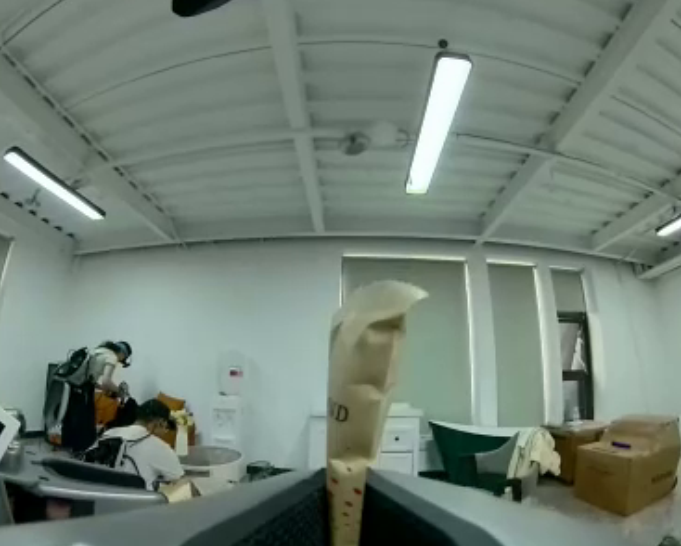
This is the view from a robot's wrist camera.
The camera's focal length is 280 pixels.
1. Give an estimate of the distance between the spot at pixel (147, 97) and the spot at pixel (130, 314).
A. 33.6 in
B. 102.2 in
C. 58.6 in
B
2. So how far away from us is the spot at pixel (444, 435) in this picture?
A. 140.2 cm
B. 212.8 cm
B
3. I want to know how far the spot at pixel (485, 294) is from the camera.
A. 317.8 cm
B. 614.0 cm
A
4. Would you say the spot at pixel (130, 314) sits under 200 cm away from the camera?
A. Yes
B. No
B
